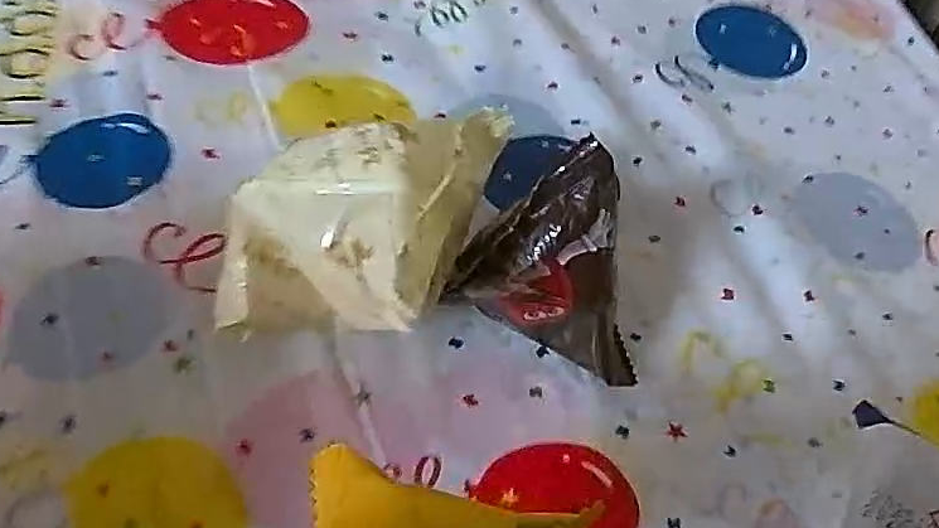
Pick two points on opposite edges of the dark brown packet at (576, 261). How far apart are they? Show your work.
True size ≈ 4.6 cm
Endpoints: (535, 341), (618, 181)
Size in pixels = sqrt((618 - 535)^2 + (341 - 181)^2) = 180 px
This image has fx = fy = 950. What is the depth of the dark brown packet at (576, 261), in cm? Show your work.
Distance from the camera = focal length * true size / size in pixels = 950 * 4.6 / 180 = 24.3 cm
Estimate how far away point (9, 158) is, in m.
0.259
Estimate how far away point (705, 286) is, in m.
0.265
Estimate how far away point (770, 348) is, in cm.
25.8
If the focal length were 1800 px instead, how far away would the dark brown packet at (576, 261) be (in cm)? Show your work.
Distance from the camera = focal length * true size / size in pixels = 1800 * 4.6 / 180 = 46.0 cm
